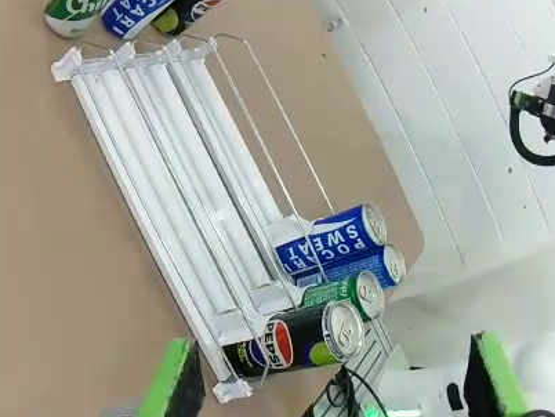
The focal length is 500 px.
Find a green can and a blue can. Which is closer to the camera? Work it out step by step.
Green can: at (361, 289), depth ≈ 47.6 cm
Blue can: at (354, 231), depth ≈ 54.3 cm
Depths: 47.6 < 54.3
Closer: green can
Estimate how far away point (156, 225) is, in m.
0.486
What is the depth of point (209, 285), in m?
0.511
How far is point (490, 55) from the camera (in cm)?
165.5
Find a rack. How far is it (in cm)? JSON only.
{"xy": [195, 189], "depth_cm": 54.8}
